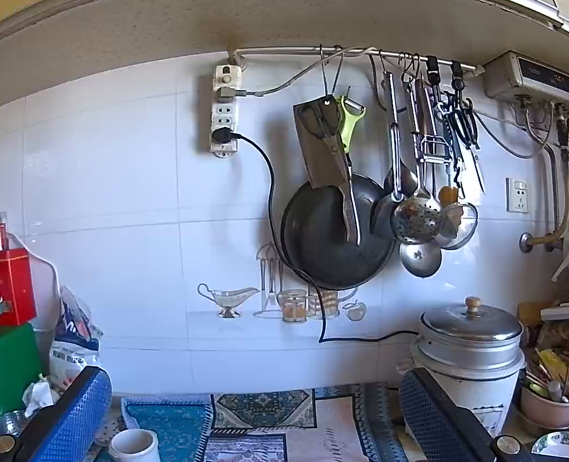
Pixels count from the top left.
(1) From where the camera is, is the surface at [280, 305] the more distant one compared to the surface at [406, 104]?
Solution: yes
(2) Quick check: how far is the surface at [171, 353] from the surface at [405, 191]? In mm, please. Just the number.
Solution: 619
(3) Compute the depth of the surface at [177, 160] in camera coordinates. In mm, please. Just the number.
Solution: 703
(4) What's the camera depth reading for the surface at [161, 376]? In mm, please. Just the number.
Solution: 727
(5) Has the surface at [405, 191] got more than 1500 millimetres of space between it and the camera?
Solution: no
